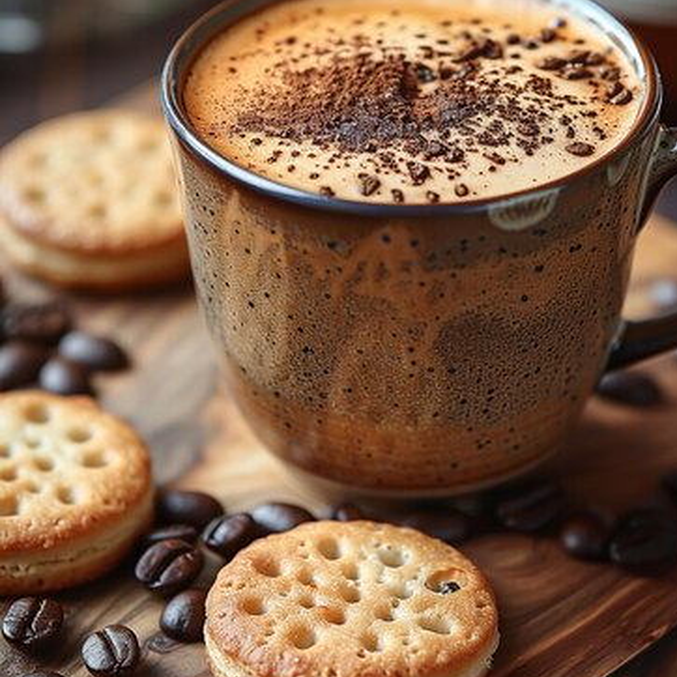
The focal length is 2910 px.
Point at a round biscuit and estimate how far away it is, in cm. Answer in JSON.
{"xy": [348, 625], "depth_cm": 47.3}
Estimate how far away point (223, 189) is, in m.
0.479
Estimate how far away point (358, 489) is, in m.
0.514
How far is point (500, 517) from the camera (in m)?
0.518
